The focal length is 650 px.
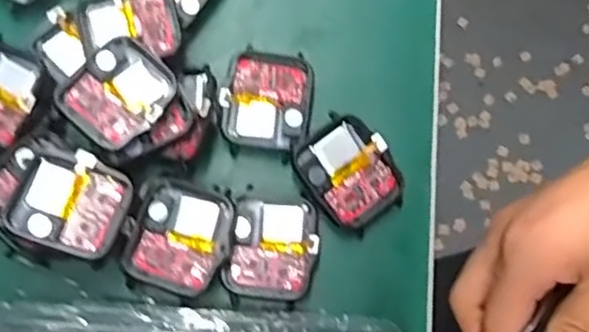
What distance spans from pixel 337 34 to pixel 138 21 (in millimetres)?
90

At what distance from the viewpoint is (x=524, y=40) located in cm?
106.6

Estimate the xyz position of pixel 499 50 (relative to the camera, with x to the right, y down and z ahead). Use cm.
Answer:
(33.1, -18.7, 106.0)

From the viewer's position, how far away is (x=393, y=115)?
0.297 metres

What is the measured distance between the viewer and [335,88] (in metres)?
0.297

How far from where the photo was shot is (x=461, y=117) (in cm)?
102.5

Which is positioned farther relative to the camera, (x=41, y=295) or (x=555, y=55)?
(x=555, y=55)

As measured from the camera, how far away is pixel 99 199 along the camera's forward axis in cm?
25.3

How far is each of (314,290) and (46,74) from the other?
0.143 m

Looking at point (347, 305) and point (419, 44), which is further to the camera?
point (419, 44)

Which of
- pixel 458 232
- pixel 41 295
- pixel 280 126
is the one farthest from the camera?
pixel 458 232

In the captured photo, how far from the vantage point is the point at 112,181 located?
256mm

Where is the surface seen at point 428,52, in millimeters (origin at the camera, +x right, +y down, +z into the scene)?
(62, -53, 304)

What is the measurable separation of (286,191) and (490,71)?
84.5cm

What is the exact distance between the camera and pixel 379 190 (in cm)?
27.8

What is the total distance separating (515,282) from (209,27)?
17.8cm

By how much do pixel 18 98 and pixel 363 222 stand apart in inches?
5.94

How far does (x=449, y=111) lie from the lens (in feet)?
3.375

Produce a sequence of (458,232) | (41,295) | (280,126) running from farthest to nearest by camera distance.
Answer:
(458,232) → (280,126) → (41,295)

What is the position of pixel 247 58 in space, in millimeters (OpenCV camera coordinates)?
(-20, -47, 283)

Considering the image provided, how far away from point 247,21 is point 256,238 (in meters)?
0.100

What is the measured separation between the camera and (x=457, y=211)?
0.986 meters

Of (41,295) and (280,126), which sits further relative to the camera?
(280,126)
